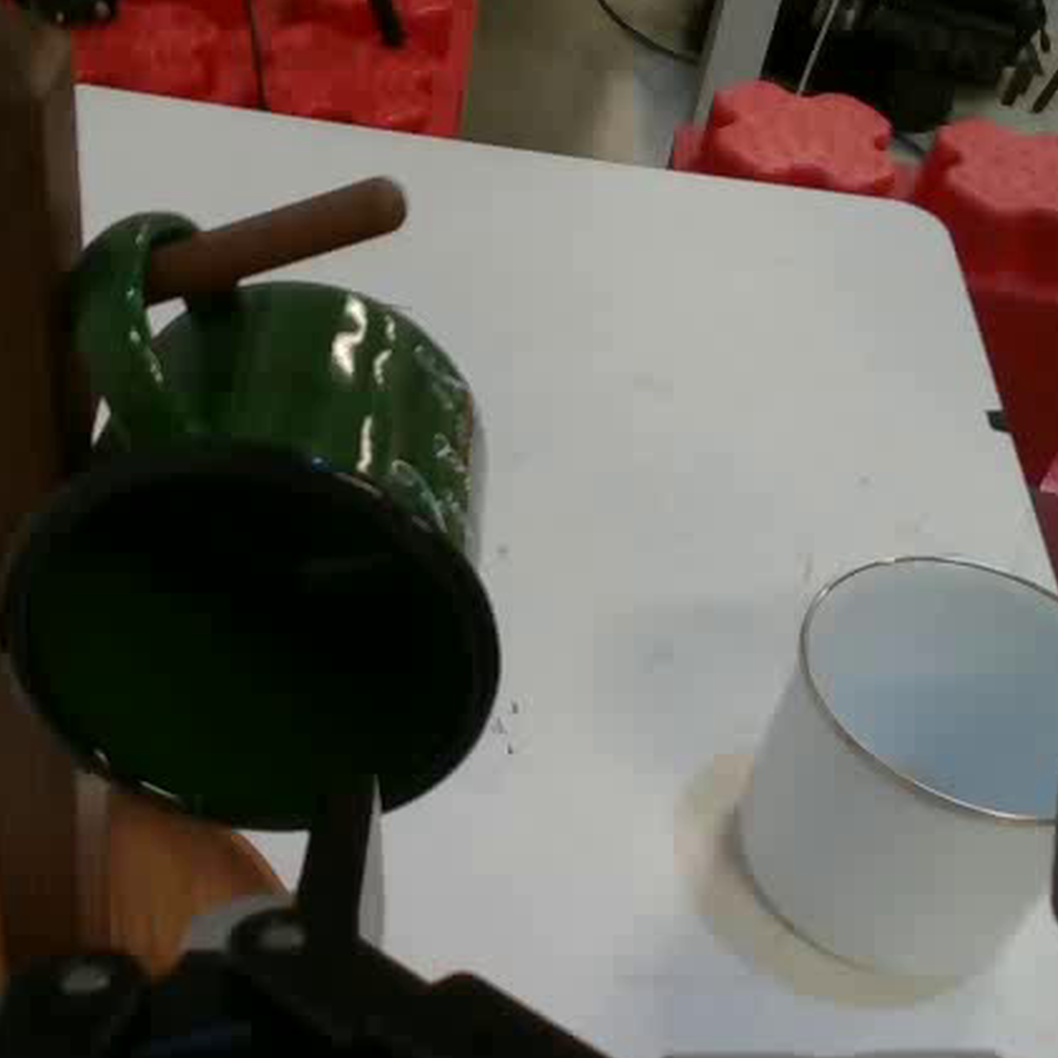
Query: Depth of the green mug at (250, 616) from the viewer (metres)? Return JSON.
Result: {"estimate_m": 0.311}
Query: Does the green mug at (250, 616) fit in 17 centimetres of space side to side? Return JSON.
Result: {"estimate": true}
